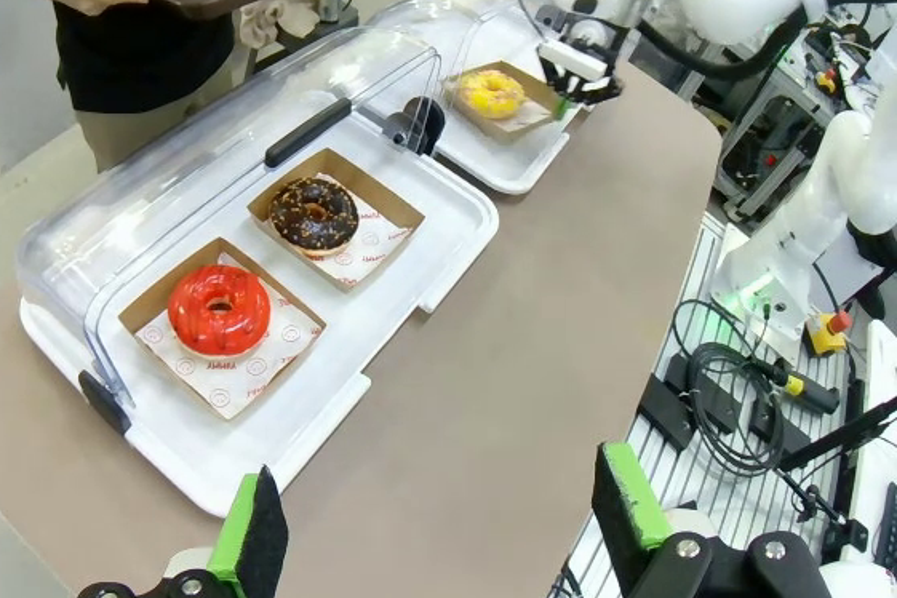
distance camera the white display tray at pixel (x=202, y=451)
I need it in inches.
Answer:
about 18 inches
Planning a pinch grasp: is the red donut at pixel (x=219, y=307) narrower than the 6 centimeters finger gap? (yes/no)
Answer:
no
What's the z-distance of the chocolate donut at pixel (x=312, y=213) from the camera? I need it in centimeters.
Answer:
about 59 centimeters
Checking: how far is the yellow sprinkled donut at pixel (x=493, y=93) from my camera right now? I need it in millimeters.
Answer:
about 748 millimeters
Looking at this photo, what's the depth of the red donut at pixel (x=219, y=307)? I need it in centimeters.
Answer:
about 51 centimeters
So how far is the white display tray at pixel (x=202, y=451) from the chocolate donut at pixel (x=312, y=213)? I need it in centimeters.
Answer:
about 27 centimeters
